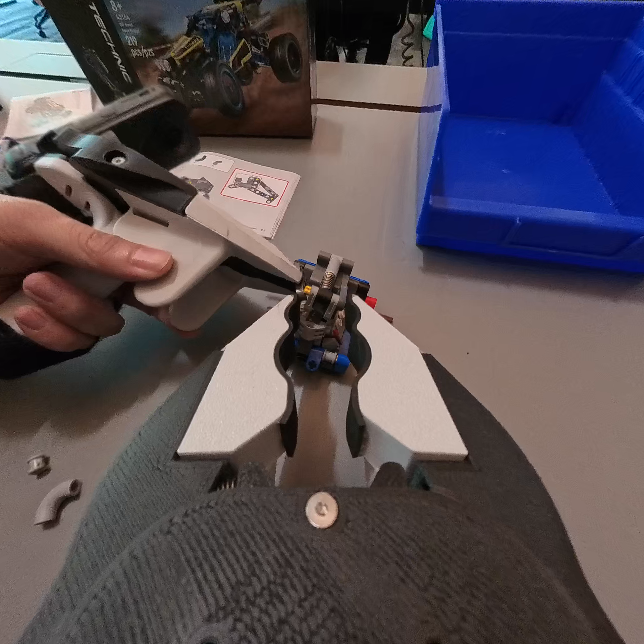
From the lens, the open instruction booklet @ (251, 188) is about 28.0 cm away.
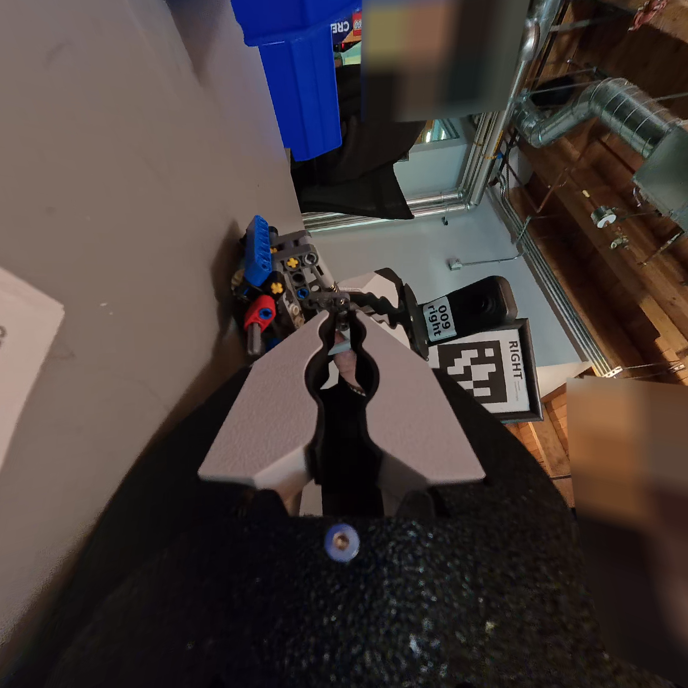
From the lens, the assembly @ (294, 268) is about 13.2 cm away.
